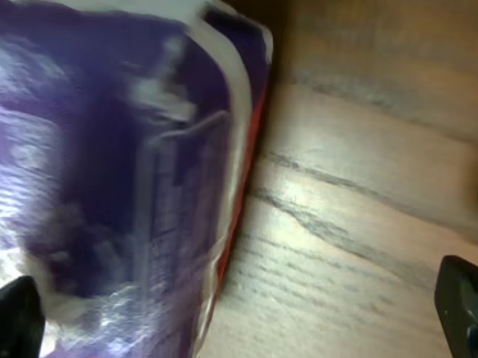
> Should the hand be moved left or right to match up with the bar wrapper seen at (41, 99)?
left
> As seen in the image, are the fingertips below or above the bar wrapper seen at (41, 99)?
below
